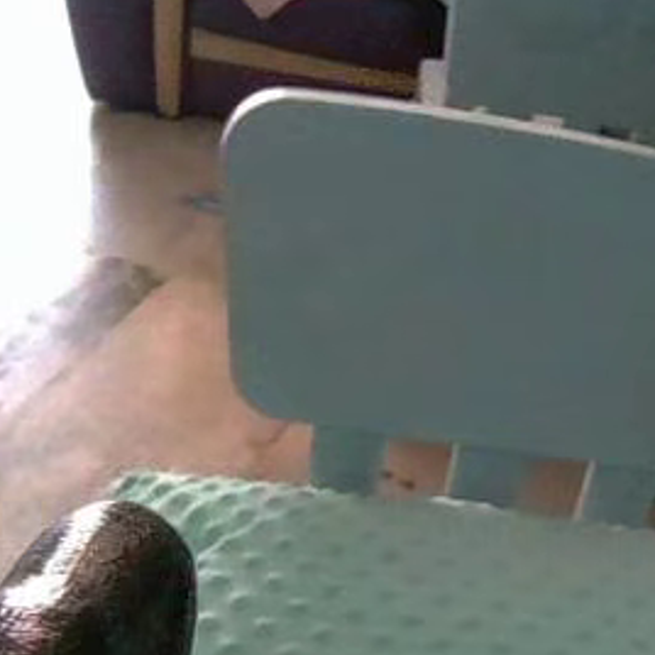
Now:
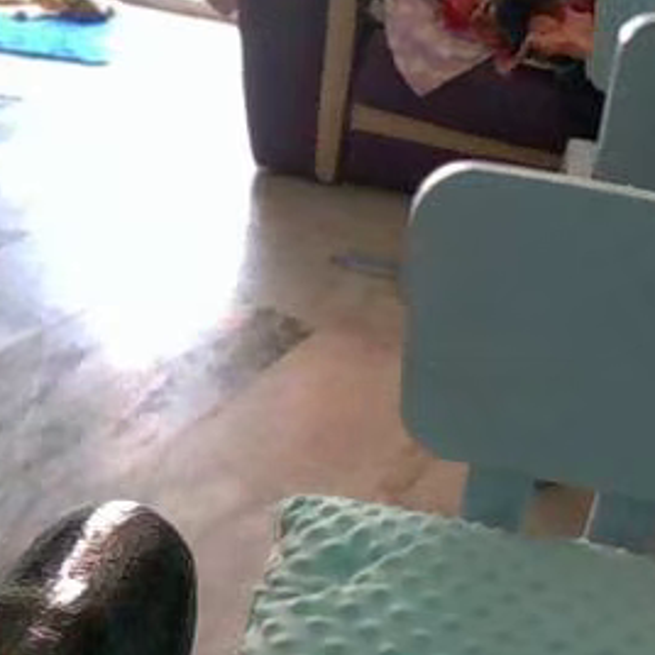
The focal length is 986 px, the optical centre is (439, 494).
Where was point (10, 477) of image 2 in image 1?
out of view
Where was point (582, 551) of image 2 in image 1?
[441, 511]
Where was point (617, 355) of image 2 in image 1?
[461, 297]
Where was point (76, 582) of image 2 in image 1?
on the gripper
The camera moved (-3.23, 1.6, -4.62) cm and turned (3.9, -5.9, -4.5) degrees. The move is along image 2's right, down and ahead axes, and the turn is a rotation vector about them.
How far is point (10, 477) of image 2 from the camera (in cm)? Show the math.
Same point in image 1: out of view, so can't triangulate
Estimated depth ≈ 122.3 cm
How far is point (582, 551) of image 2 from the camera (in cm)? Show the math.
Same point in image 1: (441, 511)
Lens distortion: small
Without the rotation = (441, 511) rotated by (-3.9, 5.9, 4.5) degrees = (539, 583)
Parallax in x = 539 − 582 = -43 px
Pixels from centre = 539 − 439 = 100 px
Depth = (focal length × move right − pixels from centre × move ahead) / parallax = (986 × (-3.23) − 100 × (-4.62)) / (-43) = (-3184.78 − (-462)) / (-43) = -2722.78 / (-43) = 63.3 cm
